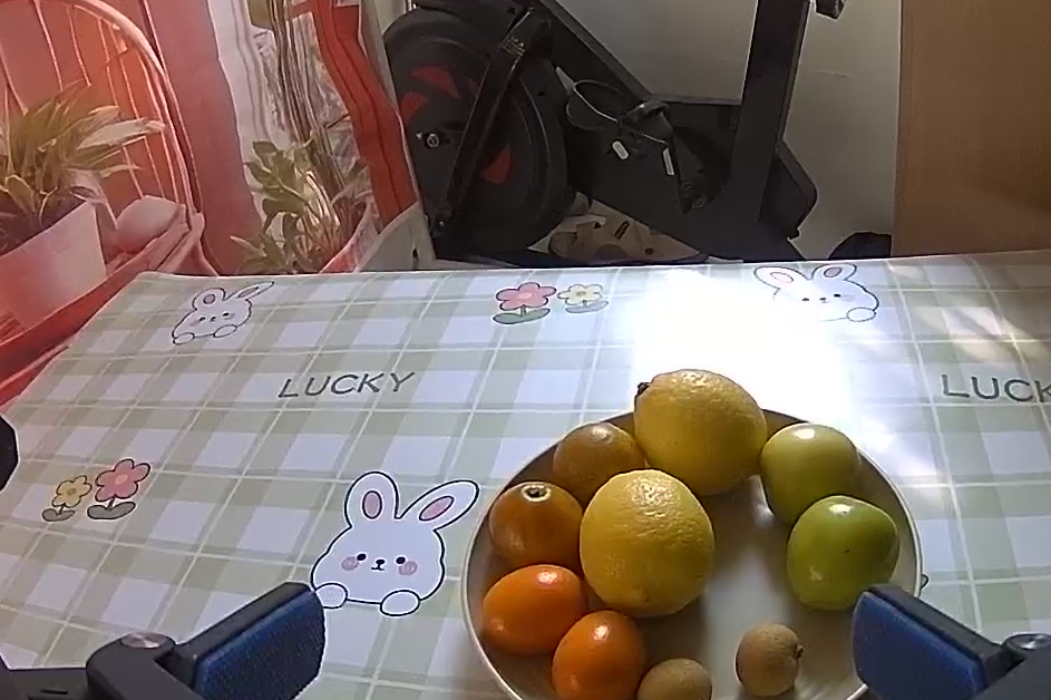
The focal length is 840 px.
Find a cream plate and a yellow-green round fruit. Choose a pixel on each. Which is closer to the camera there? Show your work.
Cream plate: at (747, 589), depth ~ 34.3 cm
Yellow-green round fruit: at (648, 534), depth ~ 30.9 cm
Compare the depths: 30.9 < 34.3
Closer to the camera: yellow-green round fruit
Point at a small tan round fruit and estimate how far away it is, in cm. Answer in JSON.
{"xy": [679, 690], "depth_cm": 28.7}
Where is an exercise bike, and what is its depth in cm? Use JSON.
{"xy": [524, 116], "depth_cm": 124.4}
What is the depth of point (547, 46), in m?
1.16
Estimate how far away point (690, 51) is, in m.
1.36
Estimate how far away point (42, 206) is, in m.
0.67
